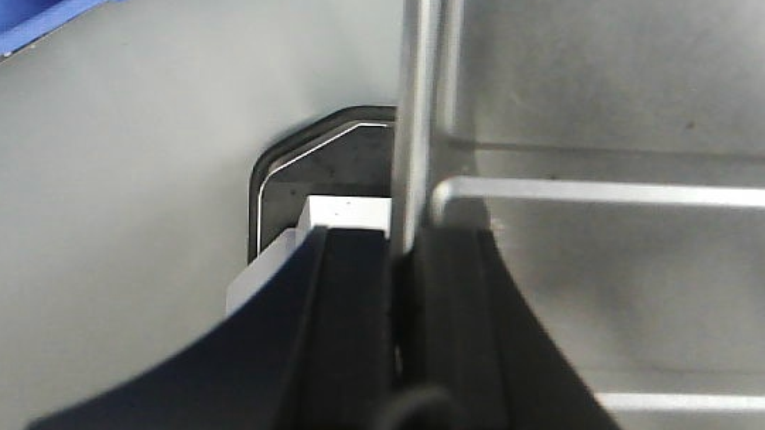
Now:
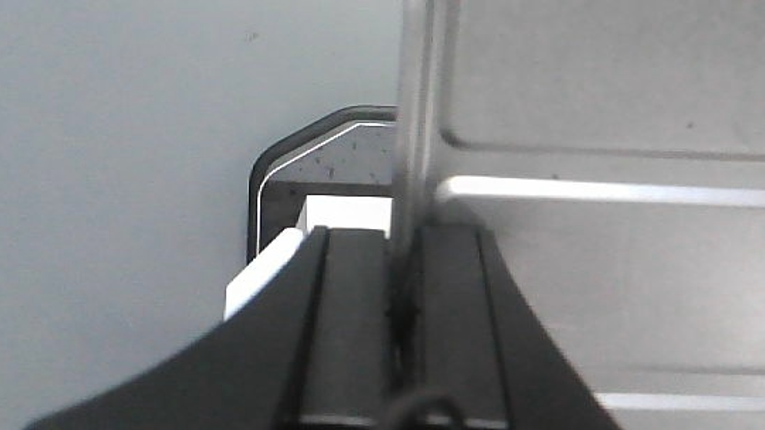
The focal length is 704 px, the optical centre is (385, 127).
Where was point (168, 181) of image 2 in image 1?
[170, 181]
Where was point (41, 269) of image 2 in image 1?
[42, 269]
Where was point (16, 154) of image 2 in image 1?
[17, 154]
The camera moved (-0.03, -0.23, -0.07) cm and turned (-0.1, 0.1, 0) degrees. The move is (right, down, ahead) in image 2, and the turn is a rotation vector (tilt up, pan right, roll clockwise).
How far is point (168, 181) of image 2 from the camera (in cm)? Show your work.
Match in image 1: (170, 181)
Lens distortion: small
Corrected for the turn = (170, 181) rotated by (0.1, -0.1, 0) degrees = (169, 180)
Parallax in x = 169 - 168 = 1 px, too small to triangulate
Depth by eye ≈ 95.4 cm
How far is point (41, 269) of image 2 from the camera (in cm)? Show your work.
Match in image 1: (42, 269)
Lens distortion: small
Corrected for the turn = (42, 269) rotated by (0.1, -0.1, 0) degrees = (41, 268)
Parallax in y = 268 - 269 = -1 px, too small to triangulate
Depth by eye ≈ 95.8 cm
